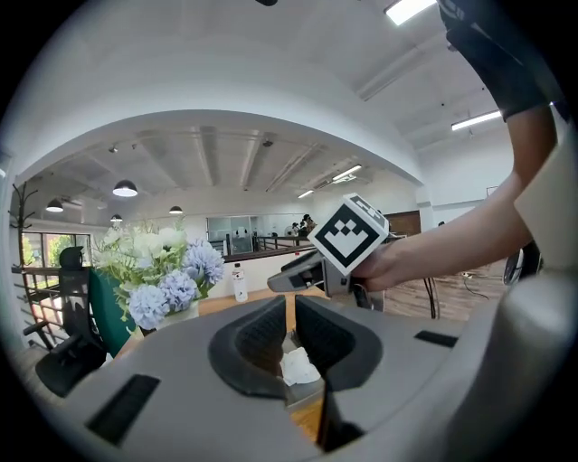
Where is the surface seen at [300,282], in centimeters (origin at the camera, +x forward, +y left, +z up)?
(19.6, -1.8, -7.7)

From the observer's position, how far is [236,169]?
441.4 cm

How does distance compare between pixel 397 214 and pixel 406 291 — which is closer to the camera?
pixel 406 291

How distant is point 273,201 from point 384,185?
4.675 metres

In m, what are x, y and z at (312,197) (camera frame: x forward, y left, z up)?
(6.984, -1.235, 1.761)

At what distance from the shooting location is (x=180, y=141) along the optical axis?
2.414 meters

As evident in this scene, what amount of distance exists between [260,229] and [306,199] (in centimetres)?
271.8

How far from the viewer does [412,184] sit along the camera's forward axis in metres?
3.230

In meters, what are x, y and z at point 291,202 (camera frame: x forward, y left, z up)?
(6.574, -0.133, 1.419)

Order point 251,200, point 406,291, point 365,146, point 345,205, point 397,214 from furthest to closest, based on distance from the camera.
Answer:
point 251,200
point 397,214
point 406,291
point 365,146
point 345,205

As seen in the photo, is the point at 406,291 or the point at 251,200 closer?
the point at 406,291

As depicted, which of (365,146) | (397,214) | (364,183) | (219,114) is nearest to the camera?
(219,114)

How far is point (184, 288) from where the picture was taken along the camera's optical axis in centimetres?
11.8

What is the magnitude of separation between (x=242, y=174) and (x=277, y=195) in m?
2.061

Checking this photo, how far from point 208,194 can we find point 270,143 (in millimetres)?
4177

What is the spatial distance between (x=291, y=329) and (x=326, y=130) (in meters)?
1.703

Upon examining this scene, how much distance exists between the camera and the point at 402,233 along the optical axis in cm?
377.3

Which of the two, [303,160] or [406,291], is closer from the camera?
[406,291]

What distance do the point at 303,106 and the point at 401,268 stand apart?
5.577ft

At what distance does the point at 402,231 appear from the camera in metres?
3.766

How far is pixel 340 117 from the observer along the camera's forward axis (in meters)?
1.371

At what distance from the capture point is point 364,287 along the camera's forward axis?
0.168 metres

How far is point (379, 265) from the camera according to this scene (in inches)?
5.91
